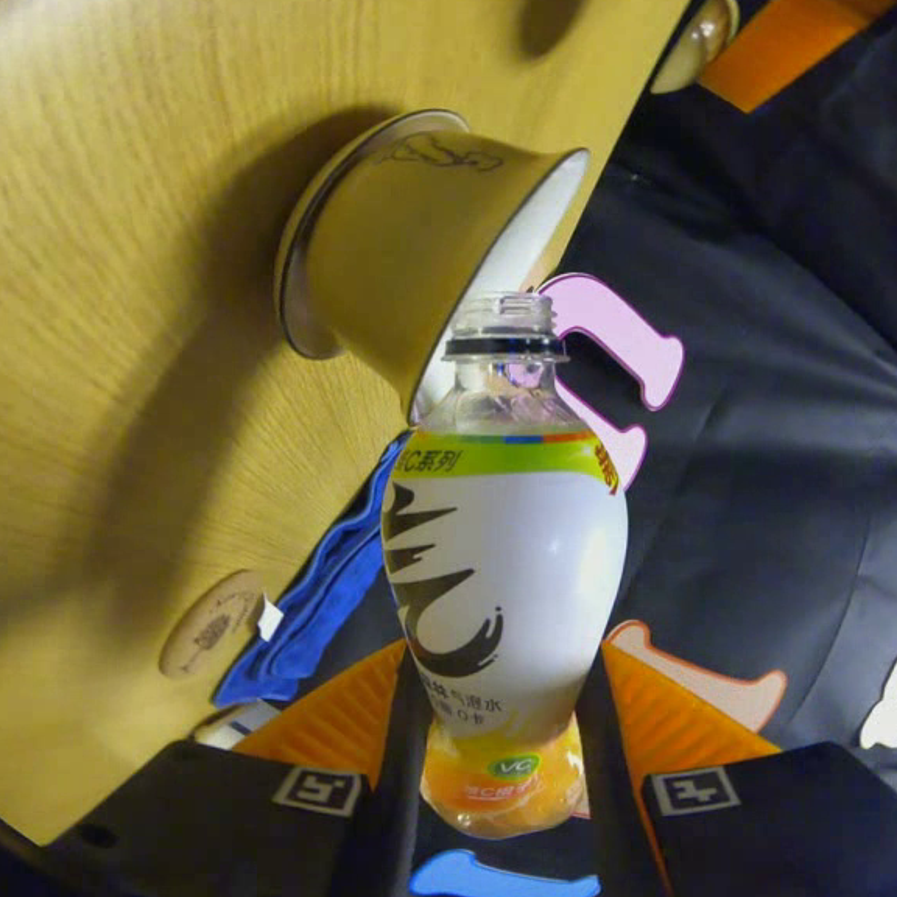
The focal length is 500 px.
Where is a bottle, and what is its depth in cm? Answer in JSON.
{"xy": [502, 503], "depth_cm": 9.2}
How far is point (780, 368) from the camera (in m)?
0.690
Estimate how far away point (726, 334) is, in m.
0.697
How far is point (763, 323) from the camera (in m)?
0.700
